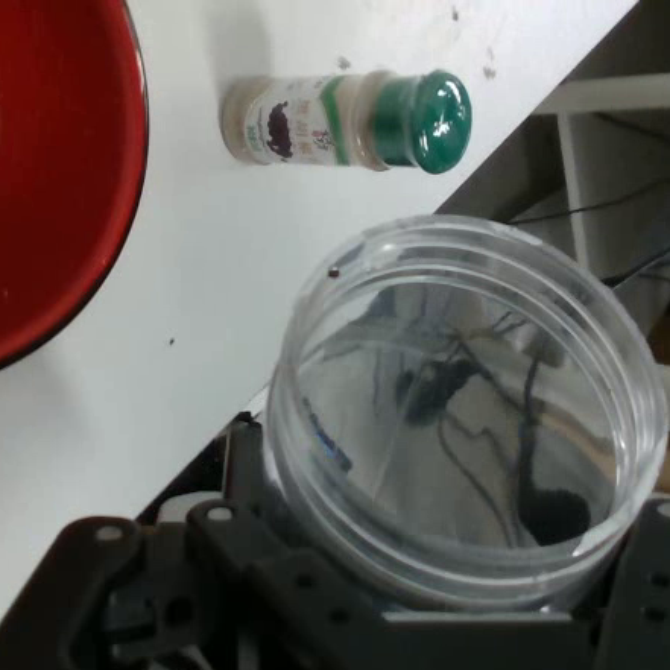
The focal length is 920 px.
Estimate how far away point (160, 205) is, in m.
0.381
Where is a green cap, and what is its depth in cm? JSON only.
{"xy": [421, 114], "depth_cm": 33.1}
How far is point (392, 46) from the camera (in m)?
0.470
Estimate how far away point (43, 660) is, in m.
0.109
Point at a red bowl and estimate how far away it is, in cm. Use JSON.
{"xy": [12, 265], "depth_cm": 29.7}
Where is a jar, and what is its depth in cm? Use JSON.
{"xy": [380, 120], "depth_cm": 34.3}
